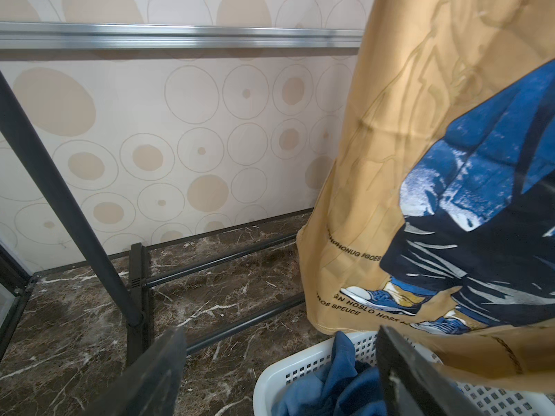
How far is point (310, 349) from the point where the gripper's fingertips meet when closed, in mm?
268

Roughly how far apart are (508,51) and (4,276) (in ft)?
2.724

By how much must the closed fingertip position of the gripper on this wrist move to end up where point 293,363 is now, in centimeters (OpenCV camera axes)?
(2.0, 14.4, 21.5)

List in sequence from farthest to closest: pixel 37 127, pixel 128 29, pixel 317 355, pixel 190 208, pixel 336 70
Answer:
1. pixel 190 208
2. pixel 336 70
3. pixel 37 127
4. pixel 128 29
5. pixel 317 355

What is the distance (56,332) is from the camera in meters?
0.432

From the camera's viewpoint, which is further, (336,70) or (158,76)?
(336,70)

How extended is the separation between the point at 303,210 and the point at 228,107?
0.365 m

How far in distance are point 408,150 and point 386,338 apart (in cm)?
13.6

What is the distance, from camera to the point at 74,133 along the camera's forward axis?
0.434 metres

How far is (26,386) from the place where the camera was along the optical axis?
1.216 feet

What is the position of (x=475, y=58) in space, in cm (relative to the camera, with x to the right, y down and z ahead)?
(12.0, -8.5, 13.9)

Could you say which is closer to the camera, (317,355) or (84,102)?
(317,355)

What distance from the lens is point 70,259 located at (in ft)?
1.843

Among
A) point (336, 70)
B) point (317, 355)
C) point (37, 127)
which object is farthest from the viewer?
point (336, 70)

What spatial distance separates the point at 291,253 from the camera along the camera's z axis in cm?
59.3

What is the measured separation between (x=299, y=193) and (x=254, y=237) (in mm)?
202

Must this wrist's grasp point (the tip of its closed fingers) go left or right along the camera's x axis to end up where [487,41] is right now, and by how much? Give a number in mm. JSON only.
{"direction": "right", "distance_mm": 121}

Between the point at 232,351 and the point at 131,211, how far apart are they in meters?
0.381

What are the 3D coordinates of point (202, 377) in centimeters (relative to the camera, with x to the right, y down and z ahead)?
(-12.4, 26.3, 38.7)

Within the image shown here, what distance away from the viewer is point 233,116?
0.524 m

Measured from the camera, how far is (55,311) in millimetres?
464

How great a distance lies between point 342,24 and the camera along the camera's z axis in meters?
0.494

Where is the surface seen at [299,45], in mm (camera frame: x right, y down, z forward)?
(44, -300, 457)

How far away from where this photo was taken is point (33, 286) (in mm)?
510

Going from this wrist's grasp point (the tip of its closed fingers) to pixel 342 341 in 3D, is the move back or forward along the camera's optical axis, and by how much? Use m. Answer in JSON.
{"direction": "forward", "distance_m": 0.213}

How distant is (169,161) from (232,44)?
0.262 meters

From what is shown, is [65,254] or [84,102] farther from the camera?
[65,254]
